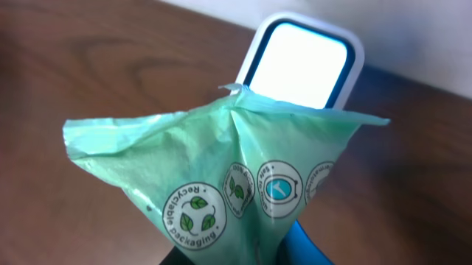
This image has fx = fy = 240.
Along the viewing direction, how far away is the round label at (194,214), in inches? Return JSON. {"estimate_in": 2.2}
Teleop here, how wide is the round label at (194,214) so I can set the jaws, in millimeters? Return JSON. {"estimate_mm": 15}
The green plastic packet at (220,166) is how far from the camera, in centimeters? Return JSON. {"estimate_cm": 6.1}
